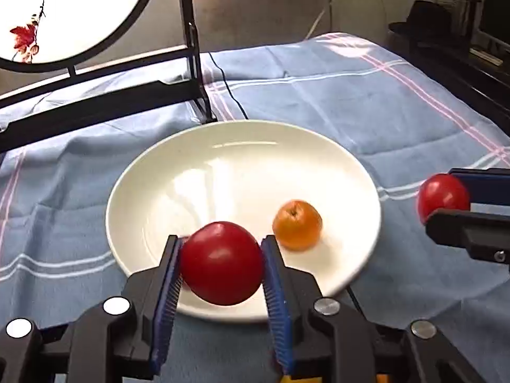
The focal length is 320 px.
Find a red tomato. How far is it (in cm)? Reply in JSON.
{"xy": [221, 263], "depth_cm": 10.3}
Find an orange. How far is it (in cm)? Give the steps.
Location: (297, 225)
Edge pixels: (279, 208), (316, 245)
Size in pixels = sqrt((316 - 279)^2 + (245 - 208)^2) = 52 px
Physical size ≈ 4.6 cm
Depth = focal length * physical size / size in pixels = 320 * 4.6 / 52 = 28.3 cm
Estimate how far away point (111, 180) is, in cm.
38.4
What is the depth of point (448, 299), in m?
0.21
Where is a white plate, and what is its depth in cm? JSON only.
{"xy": [225, 156], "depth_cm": 38.1}
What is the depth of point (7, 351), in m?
0.06
